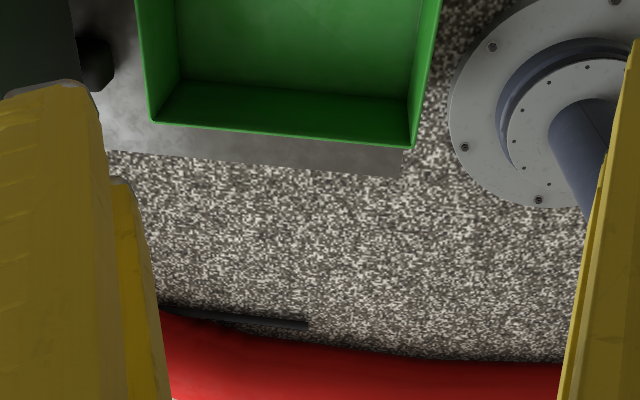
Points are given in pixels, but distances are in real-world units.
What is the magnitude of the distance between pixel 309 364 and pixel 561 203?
0.868m

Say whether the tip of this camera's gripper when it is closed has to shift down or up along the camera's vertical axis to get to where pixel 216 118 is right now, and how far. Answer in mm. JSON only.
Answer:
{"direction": "up", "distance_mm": 153}

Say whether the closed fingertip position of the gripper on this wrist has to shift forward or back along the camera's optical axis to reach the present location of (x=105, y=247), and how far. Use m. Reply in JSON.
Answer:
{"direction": "back", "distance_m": 0.045}

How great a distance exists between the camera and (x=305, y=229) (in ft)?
5.240

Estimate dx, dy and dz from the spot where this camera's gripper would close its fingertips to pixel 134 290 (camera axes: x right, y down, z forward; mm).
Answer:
(-48, 37, -21)

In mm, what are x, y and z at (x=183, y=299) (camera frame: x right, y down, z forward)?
(-427, 311, 1798)

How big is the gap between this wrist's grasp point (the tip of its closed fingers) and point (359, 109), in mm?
1156

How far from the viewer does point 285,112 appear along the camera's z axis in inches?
49.16

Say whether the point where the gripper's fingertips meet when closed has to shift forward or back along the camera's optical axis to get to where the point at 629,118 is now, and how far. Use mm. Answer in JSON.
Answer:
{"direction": "back", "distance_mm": 46}

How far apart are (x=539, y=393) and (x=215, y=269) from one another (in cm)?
103.2

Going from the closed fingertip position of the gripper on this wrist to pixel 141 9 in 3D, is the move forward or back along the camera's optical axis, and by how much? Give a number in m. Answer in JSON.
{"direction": "forward", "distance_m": 0.912}

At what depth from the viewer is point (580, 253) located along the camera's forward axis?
157.0cm

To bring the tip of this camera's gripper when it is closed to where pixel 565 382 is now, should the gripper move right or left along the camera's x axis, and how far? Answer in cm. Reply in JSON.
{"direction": "right", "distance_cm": 3.3}

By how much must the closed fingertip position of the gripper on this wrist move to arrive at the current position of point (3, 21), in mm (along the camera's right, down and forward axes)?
(-521, -272, 786)

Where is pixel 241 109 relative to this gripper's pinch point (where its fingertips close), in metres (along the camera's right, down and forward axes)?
(-0.178, -0.179, 1.101)

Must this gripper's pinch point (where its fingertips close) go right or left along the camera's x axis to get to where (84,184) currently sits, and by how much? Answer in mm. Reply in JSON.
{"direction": "left", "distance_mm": 51}

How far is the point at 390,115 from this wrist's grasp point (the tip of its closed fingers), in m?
1.147

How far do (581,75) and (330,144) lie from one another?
1.904 feet

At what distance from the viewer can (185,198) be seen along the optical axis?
5.143 ft

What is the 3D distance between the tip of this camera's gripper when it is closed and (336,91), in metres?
1.216
